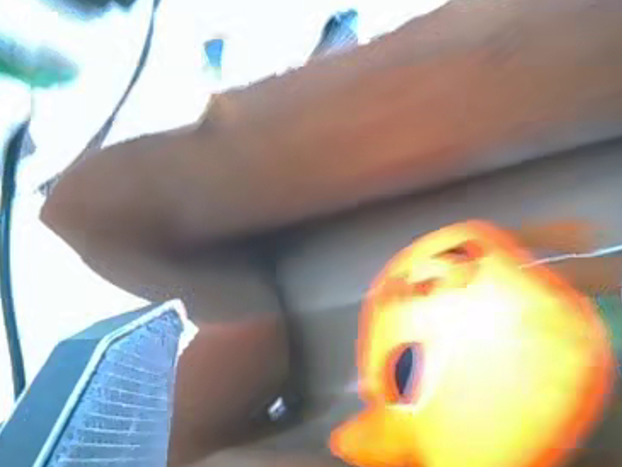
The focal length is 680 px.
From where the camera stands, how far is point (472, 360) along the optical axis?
18.5cm

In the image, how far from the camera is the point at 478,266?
0.195 m

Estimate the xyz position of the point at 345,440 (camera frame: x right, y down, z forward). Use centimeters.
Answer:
(1.1, 6.8, 21.6)

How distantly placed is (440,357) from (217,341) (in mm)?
66

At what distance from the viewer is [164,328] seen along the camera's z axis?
0.312ft

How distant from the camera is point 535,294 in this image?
7.28 inches

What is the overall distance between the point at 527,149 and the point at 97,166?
13.3cm

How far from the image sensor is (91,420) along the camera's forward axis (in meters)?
0.070

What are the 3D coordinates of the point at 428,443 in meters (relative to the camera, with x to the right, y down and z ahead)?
(0.033, 0.060, 0.187)

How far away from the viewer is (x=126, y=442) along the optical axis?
0.079 meters

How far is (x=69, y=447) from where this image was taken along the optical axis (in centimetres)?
6.5

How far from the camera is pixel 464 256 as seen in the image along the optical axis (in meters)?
0.198

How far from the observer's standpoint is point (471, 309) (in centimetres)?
19.0

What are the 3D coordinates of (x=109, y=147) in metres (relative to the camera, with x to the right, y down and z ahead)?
(-0.059, -0.025, 0.203)
